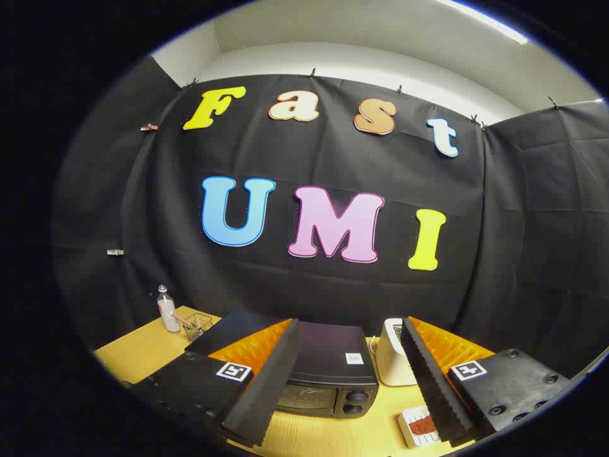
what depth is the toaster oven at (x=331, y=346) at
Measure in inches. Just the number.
12.9
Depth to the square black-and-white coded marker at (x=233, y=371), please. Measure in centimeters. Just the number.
6.6
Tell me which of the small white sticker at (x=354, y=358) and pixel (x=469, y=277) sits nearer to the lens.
small white sticker at (x=354, y=358)
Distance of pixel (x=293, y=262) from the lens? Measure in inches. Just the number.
31.0
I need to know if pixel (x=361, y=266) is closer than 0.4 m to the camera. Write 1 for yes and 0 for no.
0
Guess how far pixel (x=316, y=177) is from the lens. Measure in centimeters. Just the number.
80.5
